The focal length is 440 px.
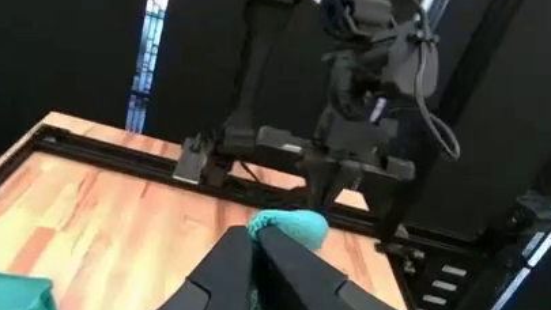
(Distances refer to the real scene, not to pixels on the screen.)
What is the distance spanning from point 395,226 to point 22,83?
57.01 inches

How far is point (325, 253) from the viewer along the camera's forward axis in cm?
84.3

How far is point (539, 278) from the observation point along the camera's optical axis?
6.329 ft

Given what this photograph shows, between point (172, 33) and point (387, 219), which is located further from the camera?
point (172, 33)

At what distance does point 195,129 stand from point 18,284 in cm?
110.2

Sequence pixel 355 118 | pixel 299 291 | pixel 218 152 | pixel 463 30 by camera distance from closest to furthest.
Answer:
pixel 299 291 → pixel 355 118 → pixel 218 152 → pixel 463 30

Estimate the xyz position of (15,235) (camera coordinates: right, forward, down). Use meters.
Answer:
(-0.403, 0.632, 0.125)

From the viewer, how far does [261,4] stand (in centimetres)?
72.7

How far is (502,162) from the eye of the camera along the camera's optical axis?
167.8cm

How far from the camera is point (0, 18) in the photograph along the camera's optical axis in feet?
4.897

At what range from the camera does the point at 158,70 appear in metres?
1.518

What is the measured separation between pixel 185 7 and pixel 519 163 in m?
1.281

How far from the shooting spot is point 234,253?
0.086 m

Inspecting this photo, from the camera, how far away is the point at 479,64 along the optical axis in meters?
0.813

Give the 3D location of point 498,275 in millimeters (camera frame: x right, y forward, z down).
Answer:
(471, 998, 258)

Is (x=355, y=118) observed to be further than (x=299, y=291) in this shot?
Yes

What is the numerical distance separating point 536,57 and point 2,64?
6.113 feet

